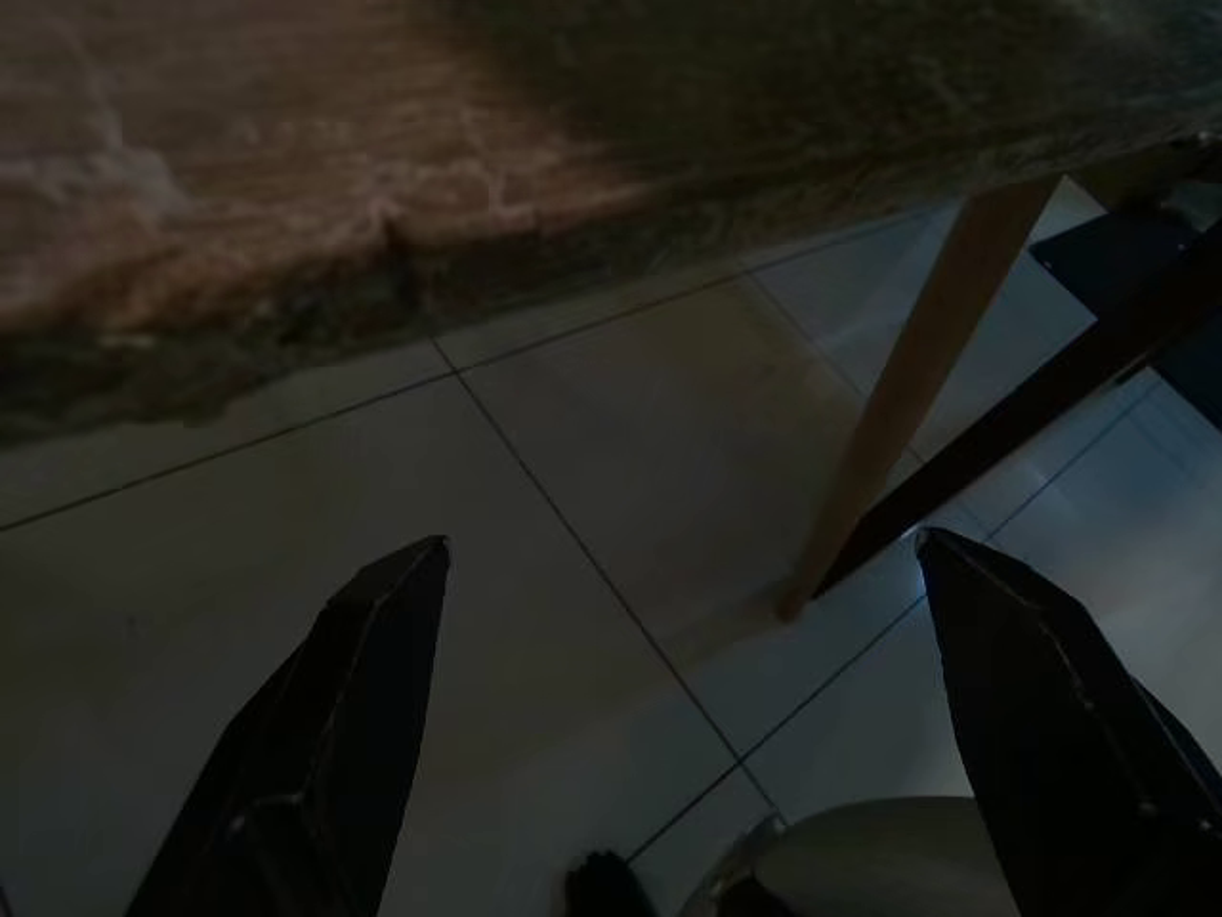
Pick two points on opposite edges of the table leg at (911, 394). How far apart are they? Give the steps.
Physical size ≈ 4.3 cm
Edge pixels: (881, 378), (930, 404)
Size in the image = √((930 − 881)² + (404 − 378)²) = 55 px
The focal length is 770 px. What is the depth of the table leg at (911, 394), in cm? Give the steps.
Distance = focal length × physical size ÷ size in the image = 770 × 4.3 ÷ 55 = 60.2 cm
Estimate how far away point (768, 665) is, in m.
0.933
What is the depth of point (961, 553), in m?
0.100
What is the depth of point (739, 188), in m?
0.098
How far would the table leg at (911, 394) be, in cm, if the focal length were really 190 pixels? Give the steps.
Distance = focal length × physical size ÷ size in the image = 190 × 4.3 ÷ 55 = 14.9 cm
